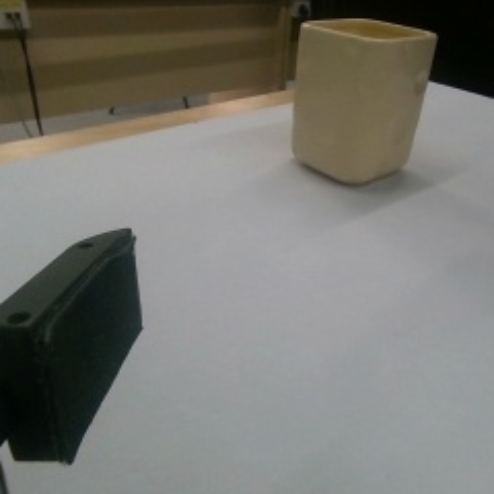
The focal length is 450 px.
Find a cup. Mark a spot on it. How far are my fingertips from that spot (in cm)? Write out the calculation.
Where the fingertips would meet: at (320, 272), depth ~ 11.2 cm
Cup: at (361, 97), depth ~ 31.0 cm
Forward = object depth - fingertip depth = 31.0 - 11.2 = 19.8 cm
Right of the fingertips ~ 4.7 cm
Down from the fingertips ~ -11.0 cm
Total distance = sqrt(forward**2 + right**2 + down**2) = sqrt(19.8**2 + 4.7**2 + (-11.0)**2) = 23.1 cm
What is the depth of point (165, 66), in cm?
161.0
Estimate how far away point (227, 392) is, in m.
0.190
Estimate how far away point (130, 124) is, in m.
0.501
